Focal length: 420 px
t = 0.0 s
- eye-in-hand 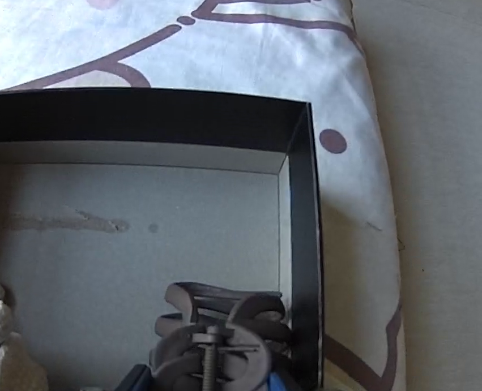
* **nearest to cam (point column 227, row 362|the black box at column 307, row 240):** point column 227, row 362
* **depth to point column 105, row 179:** 9.3 inches
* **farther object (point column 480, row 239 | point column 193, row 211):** point column 480, row 239
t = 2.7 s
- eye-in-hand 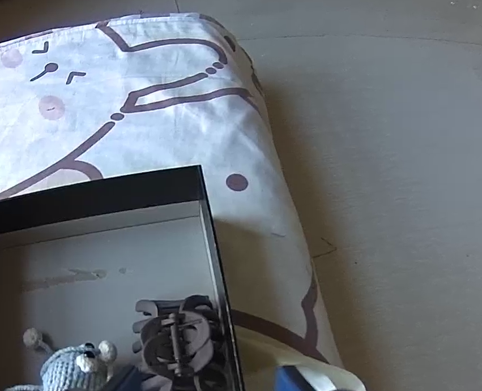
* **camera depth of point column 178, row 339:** 9.8 inches
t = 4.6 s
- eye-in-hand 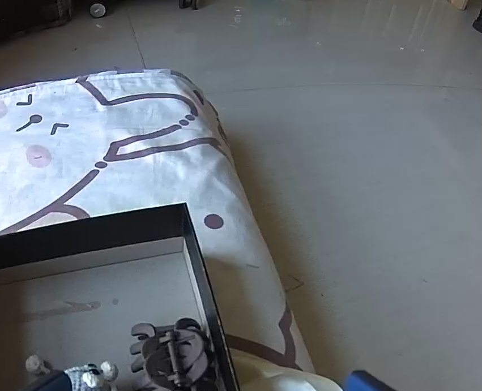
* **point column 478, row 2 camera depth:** 68.5 inches
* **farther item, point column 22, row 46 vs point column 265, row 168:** point column 22, row 46
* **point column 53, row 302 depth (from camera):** 13.2 inches
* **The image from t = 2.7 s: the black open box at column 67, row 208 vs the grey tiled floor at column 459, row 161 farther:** the grey tiled floor
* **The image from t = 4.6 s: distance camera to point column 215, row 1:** 48.9 inches
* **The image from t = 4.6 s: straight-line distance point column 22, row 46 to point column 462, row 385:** 48.9 inches
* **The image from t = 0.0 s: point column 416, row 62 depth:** 23.0 inches
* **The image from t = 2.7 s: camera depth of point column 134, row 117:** 16.7 inches
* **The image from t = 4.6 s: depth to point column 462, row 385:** 19.6 inches
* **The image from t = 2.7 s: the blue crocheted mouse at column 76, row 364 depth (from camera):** 9.3 inches
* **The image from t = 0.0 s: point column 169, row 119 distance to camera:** 8.1 inches
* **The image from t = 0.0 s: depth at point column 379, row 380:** 8.4 inches
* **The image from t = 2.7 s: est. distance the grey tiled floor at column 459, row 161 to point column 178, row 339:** 23.6 inches
